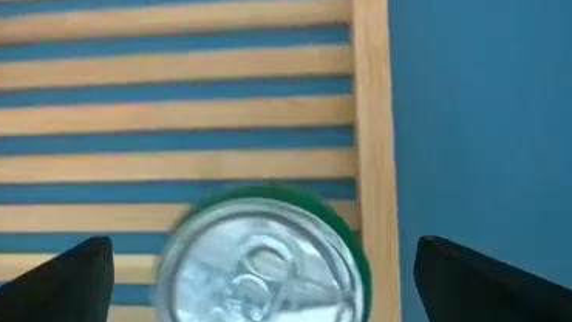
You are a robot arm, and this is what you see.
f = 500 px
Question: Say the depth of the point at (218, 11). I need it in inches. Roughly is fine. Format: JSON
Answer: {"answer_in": 11}

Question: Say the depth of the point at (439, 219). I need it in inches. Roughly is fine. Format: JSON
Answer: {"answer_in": 10}

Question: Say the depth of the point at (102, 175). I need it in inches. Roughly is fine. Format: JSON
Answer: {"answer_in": 10}

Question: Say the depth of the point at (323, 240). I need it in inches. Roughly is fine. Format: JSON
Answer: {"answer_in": 6}

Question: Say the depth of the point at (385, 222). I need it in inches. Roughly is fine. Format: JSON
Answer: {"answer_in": 10}

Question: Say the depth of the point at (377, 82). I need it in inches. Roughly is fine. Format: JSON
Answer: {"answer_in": 10}

